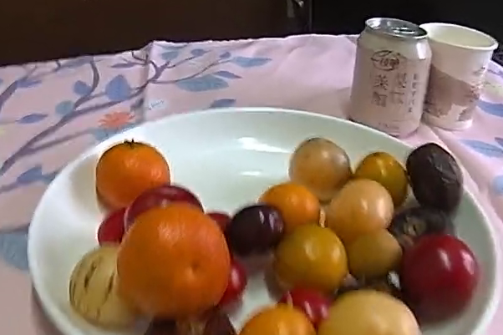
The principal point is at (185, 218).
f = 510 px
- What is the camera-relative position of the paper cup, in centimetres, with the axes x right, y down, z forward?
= (23.6, -13.2, 37.3)
